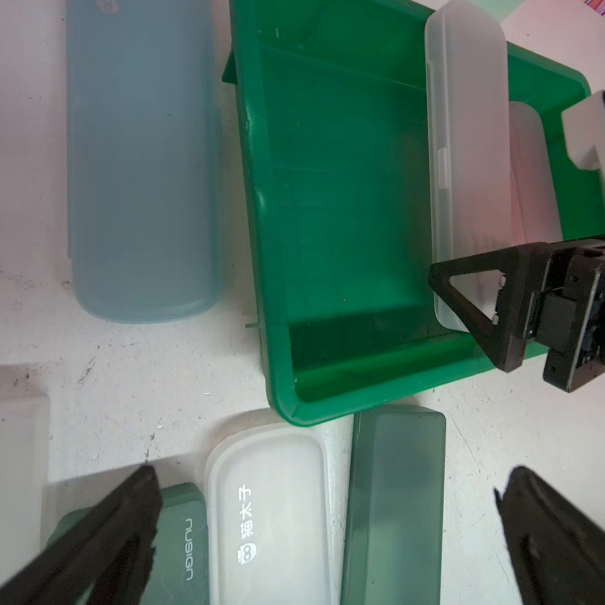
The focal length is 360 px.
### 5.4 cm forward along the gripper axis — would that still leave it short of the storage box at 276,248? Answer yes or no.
yes

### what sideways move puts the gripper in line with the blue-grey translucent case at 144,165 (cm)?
left by 10.1 cm

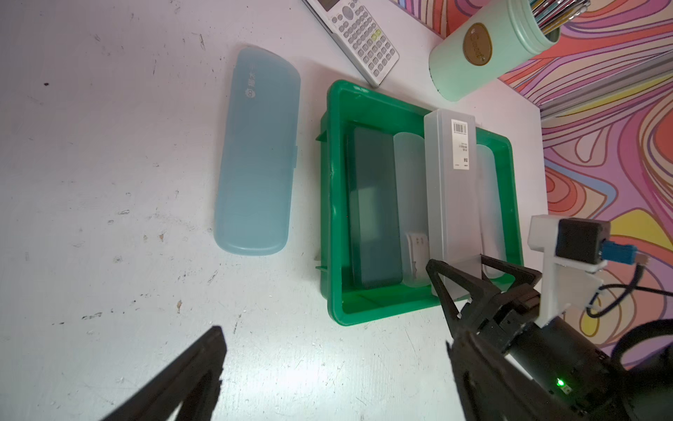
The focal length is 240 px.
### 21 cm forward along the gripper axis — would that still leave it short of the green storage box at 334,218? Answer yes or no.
no

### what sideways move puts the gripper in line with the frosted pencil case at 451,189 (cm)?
right by 14.3 cm

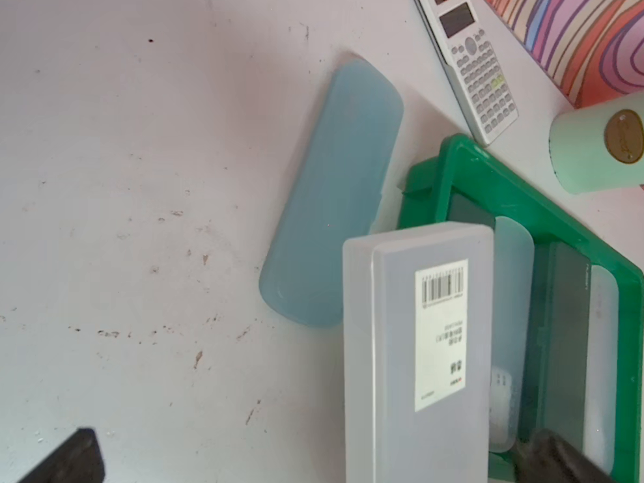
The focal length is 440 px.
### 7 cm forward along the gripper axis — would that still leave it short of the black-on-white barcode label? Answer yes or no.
yes

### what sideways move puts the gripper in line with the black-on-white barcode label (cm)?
right by 6.2 cm

